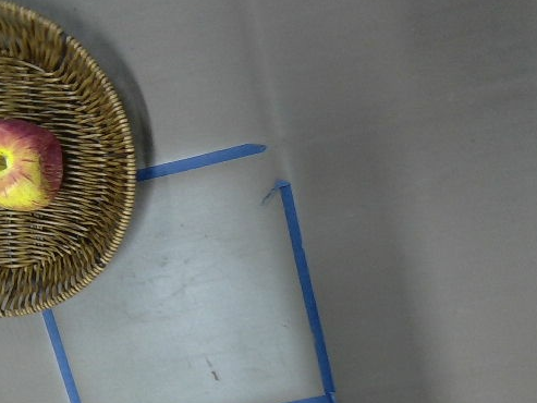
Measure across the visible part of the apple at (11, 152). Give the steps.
Physical size ≈ 6.7 cm
Opposite edges: (11, 119), (11, 208)
Size in pixels = 208 - 119 = 89 px
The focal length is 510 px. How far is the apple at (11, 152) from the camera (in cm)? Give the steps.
Depth = focal length × physical size / size in pixels = 510 × 6.7 / 89 = 38.4 cm
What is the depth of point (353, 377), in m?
0.471
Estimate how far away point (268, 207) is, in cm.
43.9
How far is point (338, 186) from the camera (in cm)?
43.3
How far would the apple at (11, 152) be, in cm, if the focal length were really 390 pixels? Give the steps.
Depth = focal length × physical size / size in pixels = 390 × 6.7 / 89 = 29.4 cm
